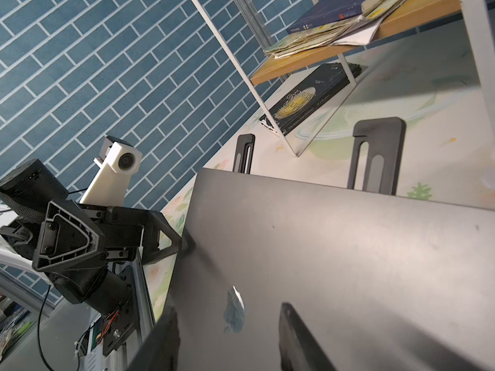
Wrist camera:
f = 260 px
Operator: Determine the lateral and vertical displacement of the end effector required to align it with the apple logo at [234, 315] in the end effector's frame. Answer in a sentence.
Robot: Slide 9 mm to the right and 99 mm down.
Operator: Along the line the hand is pointing, how far ahead of the fingertips does the apple logo at [234, 315] lie? Answer in a sentence.
Robot: The apple logo at [234, 315] is 70 mm ahead.
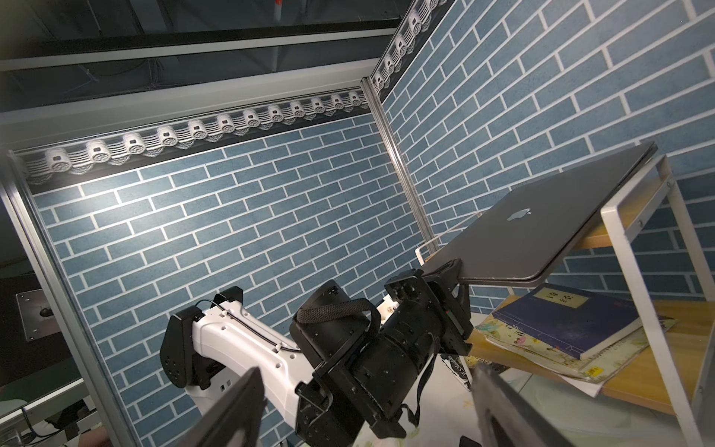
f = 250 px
Operator: Along the line the hand is pointing, how far ahead of the fingertips does the apple logo at [517, 216] lie? Answer in a sentence.
Robot: The apple logo at [517, 216] is 260 mm ahead.
